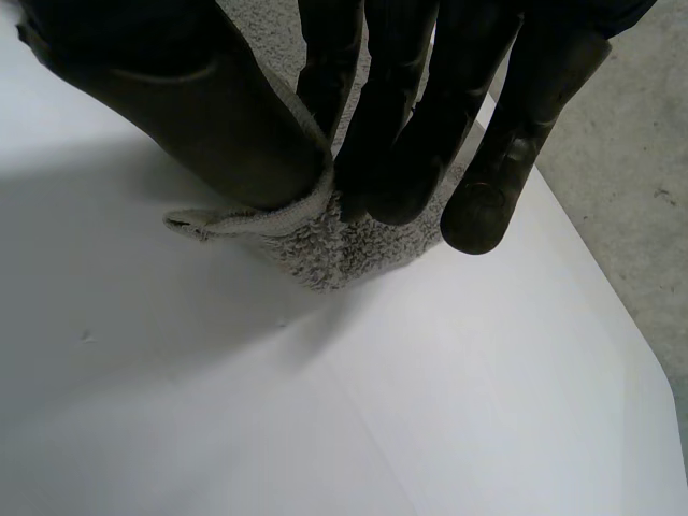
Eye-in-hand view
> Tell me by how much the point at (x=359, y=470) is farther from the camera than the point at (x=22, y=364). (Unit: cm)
5 cm.
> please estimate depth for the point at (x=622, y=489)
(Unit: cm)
31 cm.
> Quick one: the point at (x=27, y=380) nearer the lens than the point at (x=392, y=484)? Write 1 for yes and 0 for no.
1
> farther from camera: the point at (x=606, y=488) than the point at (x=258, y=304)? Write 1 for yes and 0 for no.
1
